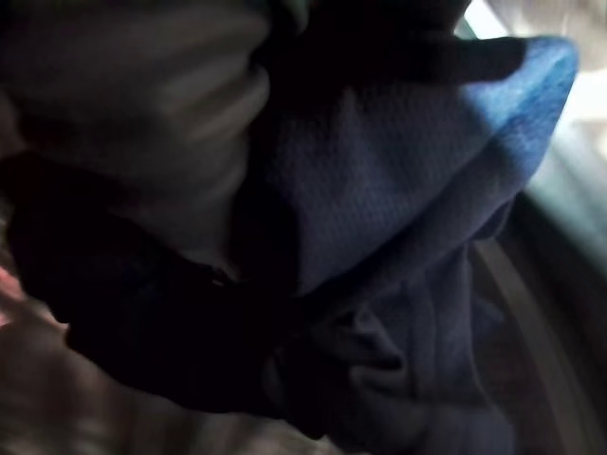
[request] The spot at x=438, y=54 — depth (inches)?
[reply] About 2.1 inches.
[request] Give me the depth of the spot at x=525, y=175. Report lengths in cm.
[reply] About 6.2 centimeters.
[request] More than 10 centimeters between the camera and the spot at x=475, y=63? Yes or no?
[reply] No.
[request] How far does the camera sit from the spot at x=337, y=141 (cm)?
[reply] About 5.4 centimeters.
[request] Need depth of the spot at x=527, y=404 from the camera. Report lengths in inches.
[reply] About 6.3 inches.
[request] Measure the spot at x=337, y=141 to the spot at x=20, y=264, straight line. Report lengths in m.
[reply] About 0.088 meters.
